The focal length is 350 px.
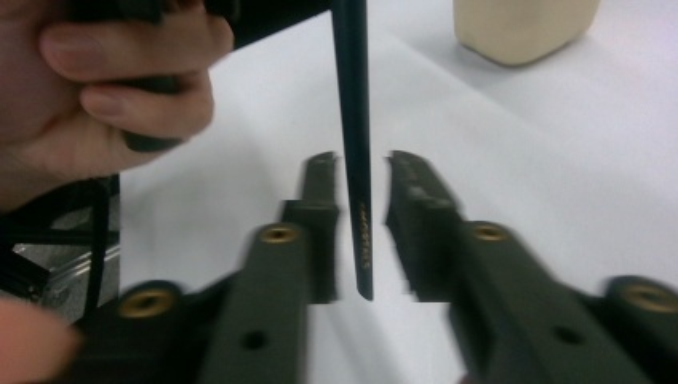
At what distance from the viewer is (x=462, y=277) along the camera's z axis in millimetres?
72

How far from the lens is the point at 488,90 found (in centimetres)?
25.2

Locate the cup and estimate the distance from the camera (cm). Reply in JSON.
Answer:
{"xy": [525, 28], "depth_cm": 23.3}

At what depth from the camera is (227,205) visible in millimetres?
240

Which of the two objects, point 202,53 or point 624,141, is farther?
point 624,141

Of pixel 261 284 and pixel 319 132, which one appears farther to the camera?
pixel 319 132

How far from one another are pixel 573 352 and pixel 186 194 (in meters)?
0.259

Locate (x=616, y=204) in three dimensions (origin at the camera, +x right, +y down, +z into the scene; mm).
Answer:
(138, 6, 171)

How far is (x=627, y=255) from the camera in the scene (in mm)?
154

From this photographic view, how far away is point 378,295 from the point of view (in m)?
0.171

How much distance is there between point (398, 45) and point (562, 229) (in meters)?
0.227

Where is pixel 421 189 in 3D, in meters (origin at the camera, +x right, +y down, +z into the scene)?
(0.020, -0.001, 0.086)

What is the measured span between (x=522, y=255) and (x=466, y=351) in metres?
0.023

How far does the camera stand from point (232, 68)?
1.252ft

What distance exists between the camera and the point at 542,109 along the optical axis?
226 mm

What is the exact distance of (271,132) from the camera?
284 mm

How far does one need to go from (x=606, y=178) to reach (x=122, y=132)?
0.757 feet

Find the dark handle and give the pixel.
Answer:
[357,160]

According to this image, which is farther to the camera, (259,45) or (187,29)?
(259,45)
